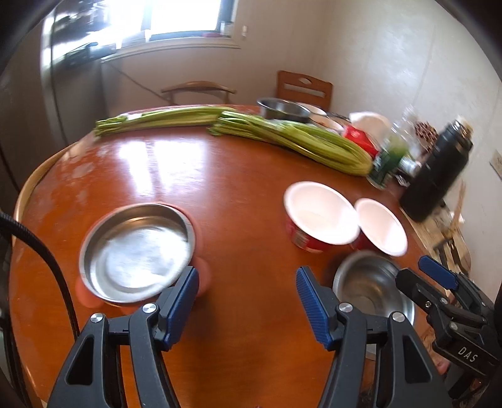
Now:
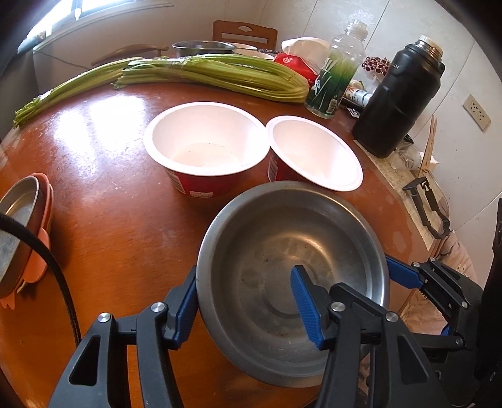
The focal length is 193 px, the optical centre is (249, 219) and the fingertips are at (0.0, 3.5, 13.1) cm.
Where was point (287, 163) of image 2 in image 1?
[369, 238]
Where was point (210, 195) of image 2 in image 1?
[320, 252]
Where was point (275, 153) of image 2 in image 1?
[361, 231]
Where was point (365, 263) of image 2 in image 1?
[404, 303]
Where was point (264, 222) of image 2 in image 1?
[353, 272]
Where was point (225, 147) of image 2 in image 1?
[324, 217]
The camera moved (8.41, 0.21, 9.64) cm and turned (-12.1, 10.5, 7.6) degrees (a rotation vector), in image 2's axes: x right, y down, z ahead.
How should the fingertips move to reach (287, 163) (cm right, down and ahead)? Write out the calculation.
Match in image 1: (369, 238)
Lens distortion: too large to triangulate
Depth ~ 14.4 cm
Right of the camera ~ 3.0 cm
Down from the camera ~ -4.4 cm
From the fingertips = (right, down, depth) - fingertips = (3.0, -4.4, 14.4) - (0.0, 3.5, 13.1) = (3.0, -7.9, 1.3) cm
Between the fingers? no
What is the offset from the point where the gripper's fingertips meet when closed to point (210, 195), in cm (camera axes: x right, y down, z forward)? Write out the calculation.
Match in image 1: (320, 252)
Lens distortion: too large to triangulate
Depth ~ 17.0 cm
Right of the camera = (x - centre x) * depth / focal length = (210 - 249) * 17.0 / 193 = -3.4 cm
Down from the camera = (y - centre y) * depth / focal length = (195 - 219) * 17.0 / 193 = -2.1 cm
From the fingertips = (right, down, depth) - fingertips = (-3.4, -2.1, 17.0) - (0.0, 3.5, 13.1) = (-3.4, -5.6, 3.9) cm
Between the fingers? no
